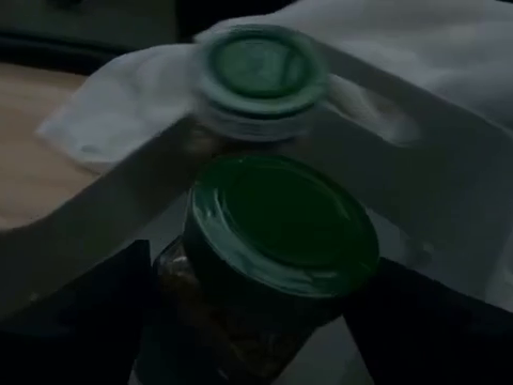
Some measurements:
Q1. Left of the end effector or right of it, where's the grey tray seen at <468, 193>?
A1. right

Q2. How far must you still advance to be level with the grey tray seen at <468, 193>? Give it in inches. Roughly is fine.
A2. about 2 in

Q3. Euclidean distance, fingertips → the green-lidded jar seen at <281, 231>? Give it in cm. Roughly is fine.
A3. about 4 cm

